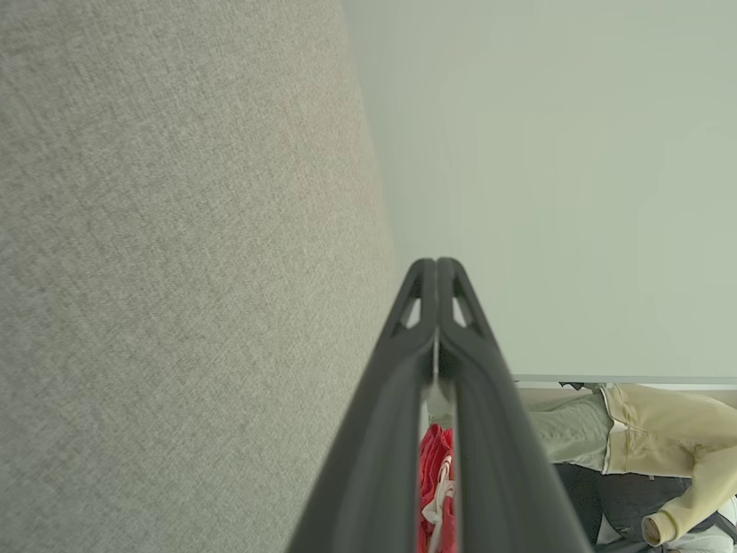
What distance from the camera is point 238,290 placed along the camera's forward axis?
7.62 inches

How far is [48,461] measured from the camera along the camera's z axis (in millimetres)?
134

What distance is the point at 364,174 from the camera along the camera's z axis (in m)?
0.328

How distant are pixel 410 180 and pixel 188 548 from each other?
0.656 meters

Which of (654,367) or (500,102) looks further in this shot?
(654,367)

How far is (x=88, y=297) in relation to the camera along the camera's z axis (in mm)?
138

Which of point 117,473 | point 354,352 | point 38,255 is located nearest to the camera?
point 38,255

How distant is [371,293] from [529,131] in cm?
48.4

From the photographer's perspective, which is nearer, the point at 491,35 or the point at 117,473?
the point at 117,473

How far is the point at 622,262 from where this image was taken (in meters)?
0.754

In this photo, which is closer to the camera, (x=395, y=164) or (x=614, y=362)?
(x=395, y=164)

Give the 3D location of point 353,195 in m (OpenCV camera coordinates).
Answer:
(-0.010, -0.057, 0.304)

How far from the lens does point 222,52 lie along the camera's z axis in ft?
0.583

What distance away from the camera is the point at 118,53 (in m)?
0.138

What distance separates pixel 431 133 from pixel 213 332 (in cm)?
60.4

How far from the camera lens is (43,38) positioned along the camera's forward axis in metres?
0.119

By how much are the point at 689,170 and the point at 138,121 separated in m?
0.774

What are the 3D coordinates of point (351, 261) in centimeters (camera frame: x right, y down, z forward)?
(-1.1, -1.0, 29.9)

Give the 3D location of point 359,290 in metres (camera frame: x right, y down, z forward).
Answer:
(-0.006, 0.010, 0.314)

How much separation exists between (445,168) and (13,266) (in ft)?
2.220

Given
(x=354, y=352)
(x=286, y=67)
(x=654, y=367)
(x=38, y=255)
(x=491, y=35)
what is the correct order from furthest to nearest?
(x=654, y=367) → (x=491, y=35) → (x=354, y=352) → (x=286, y=67) → (x=38, y=255)

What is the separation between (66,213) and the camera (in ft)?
0.426

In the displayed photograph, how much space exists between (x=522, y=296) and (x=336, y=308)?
660 millimetres
